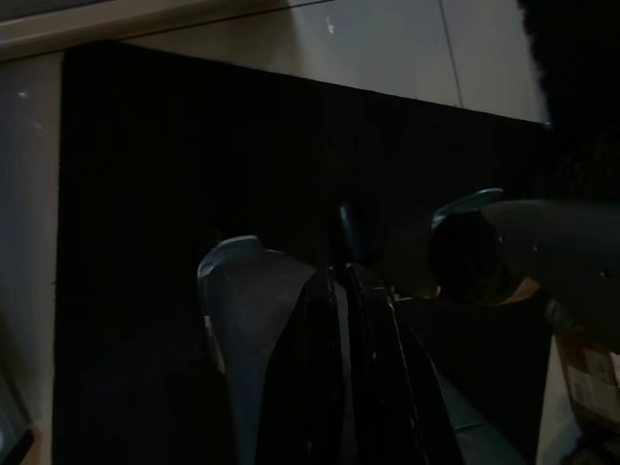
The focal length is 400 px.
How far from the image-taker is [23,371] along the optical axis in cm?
51.8

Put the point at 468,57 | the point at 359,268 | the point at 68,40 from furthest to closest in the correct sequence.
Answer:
the point at 468,57, the point at 68,40, the point at 359,268

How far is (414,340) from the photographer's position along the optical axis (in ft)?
0.25

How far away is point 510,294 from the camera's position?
27.5cm

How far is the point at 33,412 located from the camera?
525mm

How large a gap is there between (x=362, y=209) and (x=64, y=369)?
0.48 m

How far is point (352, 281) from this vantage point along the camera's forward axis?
9.6 cm

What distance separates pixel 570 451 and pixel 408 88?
79.7cm

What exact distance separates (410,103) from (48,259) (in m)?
0.59

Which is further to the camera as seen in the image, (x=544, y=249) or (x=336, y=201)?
(x=336, y=201)

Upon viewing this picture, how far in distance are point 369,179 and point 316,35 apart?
0.24m

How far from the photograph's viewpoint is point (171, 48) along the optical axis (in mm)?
543

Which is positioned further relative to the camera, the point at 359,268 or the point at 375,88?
the point at 375,88

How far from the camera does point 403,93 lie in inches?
25.82

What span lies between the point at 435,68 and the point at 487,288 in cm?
51.5

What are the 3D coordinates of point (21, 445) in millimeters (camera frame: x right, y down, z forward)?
(-383, 282, 520)

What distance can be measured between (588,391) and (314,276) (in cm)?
87.5

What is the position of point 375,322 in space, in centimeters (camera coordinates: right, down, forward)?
(1.3, 1.8, 8.0)

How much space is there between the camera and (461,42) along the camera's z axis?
68.9 centimetres

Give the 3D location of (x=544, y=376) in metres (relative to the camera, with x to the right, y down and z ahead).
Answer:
(0.458, 0.288, 0.779)

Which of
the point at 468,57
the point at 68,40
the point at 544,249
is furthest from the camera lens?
the point at 468,57

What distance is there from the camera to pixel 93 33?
50.2cm

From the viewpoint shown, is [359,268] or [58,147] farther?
[58,147]
